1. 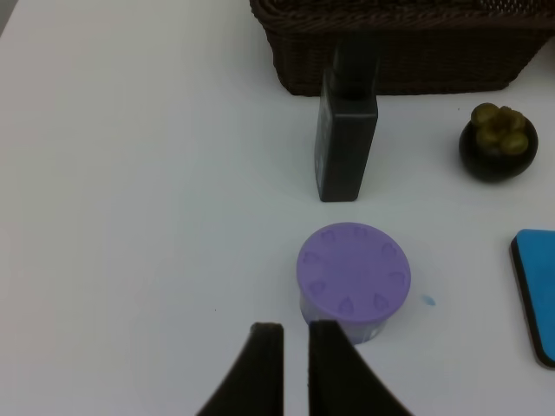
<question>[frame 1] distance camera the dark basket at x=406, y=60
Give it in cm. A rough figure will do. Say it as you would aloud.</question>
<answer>Forty-eight centimetres.</answer>
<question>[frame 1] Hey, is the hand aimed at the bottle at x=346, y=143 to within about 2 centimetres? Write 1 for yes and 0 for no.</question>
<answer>0</answer>
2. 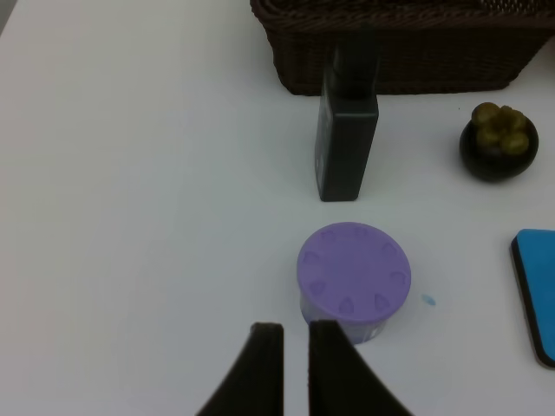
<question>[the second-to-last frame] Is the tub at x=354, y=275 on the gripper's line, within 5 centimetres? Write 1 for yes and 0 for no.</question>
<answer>0</answer>
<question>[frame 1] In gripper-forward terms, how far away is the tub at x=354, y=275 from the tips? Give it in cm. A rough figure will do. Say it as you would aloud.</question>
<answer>Twenty centimetres.</answer>
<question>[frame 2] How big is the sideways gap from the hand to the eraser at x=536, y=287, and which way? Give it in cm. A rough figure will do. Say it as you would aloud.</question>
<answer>Right by nineteen centimetres.</answer>
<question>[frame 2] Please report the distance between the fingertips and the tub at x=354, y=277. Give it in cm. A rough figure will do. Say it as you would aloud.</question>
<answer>Twenty-three centimetres.</answer>
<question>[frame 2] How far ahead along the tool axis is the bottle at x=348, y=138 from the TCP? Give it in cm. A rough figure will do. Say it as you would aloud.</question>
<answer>Twenty-seven centimetres.</answer>
